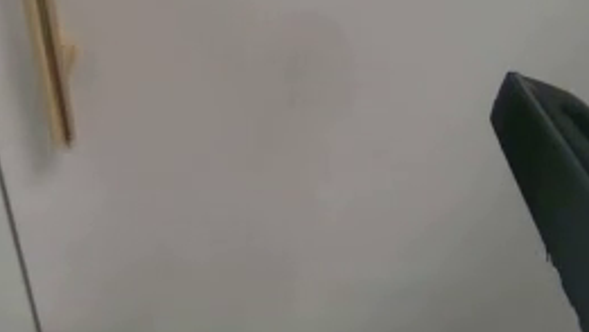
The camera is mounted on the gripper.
Query: depth check: pixel <452, 16> beyond pixel <188, 267>?
Result: nope
Query: depth check: pixel <16, 143> beyond pixel <493, 197>?
Result: nope
Query: Estimate depth: pixel <326, 114>. I need it in centimeters. No need to be exact.
Result: 32
Query: For this image, determine the depth of pixel <459, 170>. I need it in centimeters. No need to be exact.
Result: 35
Query: camera to pixel <111, 240> distance pls
I need it in centimeters. No need to be exact.
Result: 36
Query: Give an estimate of the distance between pixel <452, 16> and pixel <111, 240>. I need it in centimeters. No need to be exact.
Result: 19
